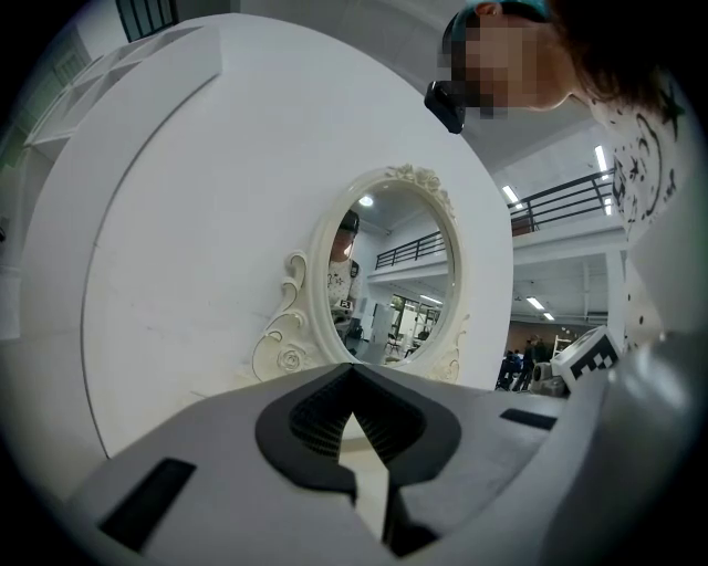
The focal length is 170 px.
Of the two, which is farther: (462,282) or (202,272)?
(462,282)

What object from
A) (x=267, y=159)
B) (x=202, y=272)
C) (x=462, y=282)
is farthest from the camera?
(x=462, y=282)

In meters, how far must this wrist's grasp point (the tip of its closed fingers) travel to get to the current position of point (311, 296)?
0.262

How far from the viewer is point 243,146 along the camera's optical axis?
351 mm

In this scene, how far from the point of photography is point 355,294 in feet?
1.398

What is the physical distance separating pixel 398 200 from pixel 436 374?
0.580 meters

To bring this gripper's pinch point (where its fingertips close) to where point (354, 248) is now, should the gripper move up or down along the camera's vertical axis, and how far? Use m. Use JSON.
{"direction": "up", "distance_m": 0.147}

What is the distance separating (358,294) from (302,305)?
0.149 metres

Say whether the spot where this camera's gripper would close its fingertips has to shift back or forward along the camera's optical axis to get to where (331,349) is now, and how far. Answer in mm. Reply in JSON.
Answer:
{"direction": "forward", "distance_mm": 251}

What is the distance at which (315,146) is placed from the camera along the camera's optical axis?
419 mm

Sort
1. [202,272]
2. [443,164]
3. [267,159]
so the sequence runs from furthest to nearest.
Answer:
[443,164]
[267,159]
[202,272]

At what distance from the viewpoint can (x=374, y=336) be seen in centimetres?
44.2

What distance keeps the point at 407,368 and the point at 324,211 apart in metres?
0.495

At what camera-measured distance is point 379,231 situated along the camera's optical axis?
0.465 metres

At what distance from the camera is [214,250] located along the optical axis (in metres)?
0.331

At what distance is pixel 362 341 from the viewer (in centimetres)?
42.5

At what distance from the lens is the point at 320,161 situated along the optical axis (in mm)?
423

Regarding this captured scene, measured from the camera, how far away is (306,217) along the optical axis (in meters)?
0.407

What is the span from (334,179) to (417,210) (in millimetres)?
291

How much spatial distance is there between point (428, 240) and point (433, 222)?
0.253 feet

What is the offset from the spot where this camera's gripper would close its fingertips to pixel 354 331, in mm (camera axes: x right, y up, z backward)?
(-6, -67, -307)

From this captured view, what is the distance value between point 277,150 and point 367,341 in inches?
23.65

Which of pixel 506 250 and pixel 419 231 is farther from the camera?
pixel 506 250

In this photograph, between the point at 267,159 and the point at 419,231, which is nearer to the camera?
the point at 267,159

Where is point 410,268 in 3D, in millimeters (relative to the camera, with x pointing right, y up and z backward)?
(179, 50, -506)

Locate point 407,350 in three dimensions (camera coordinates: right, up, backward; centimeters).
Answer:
(16.7, -20.8, -48.3)

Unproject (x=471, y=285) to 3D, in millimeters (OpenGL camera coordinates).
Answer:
(487, -7, -607)
